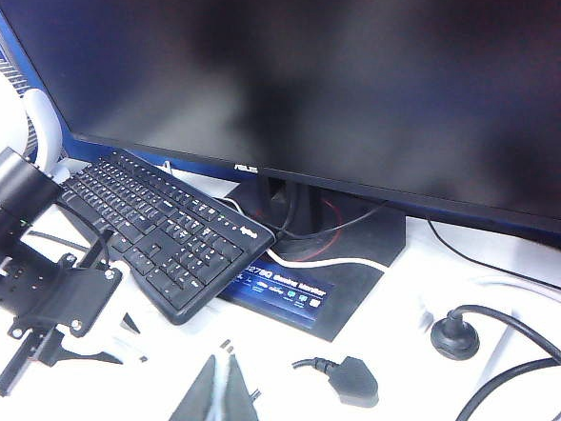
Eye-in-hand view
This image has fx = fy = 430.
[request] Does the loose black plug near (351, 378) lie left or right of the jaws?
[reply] right
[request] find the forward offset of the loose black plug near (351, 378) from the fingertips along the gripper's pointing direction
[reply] approximately 156 millimeters
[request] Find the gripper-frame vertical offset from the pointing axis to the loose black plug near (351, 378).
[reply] down 226 millimeters
